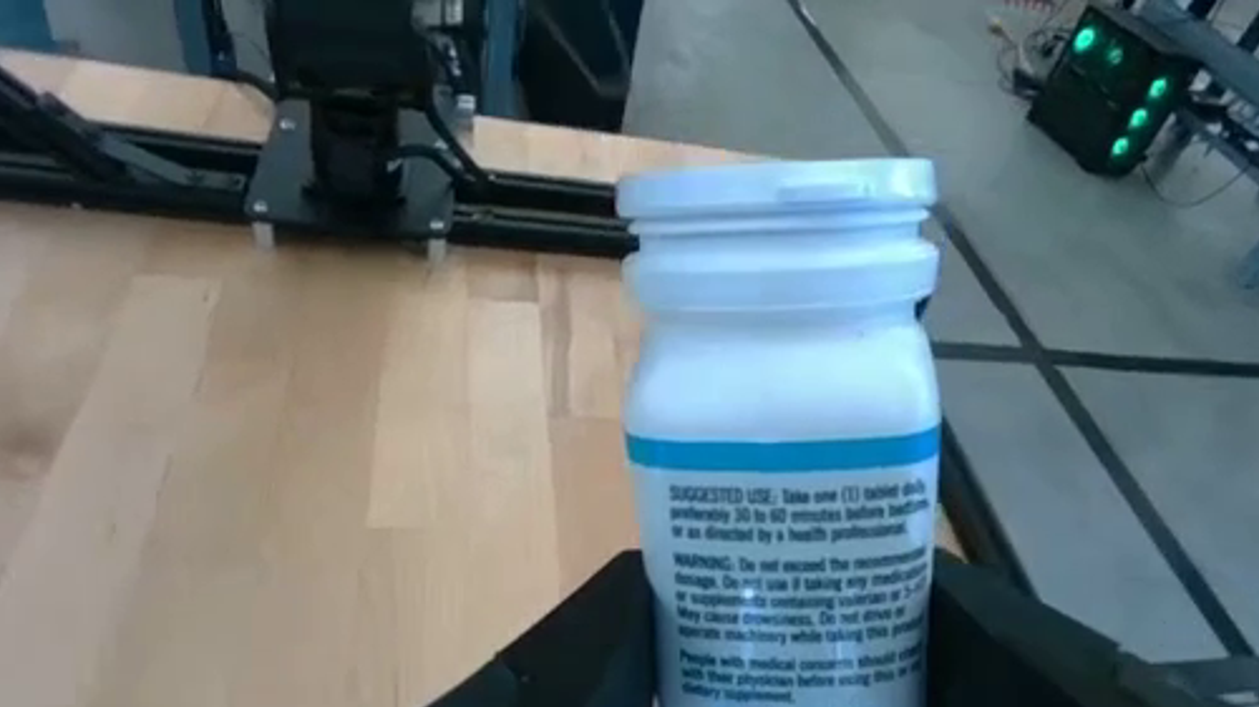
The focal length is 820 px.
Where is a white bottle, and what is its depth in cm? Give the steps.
Position in the image: (784, 265)
Edge pixels: (637, 507), (934, 500)
Size in the image = √((934 - 637)² + (507 - 500)²) = 297 px
Real size ≈ 3.3 cm
Distance from the camera = focal length × real size / size in the image = 820 × 3.3 / 297 = 9.1 cm
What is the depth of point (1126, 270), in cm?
267.6
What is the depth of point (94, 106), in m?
0.57
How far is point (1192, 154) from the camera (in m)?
3.44
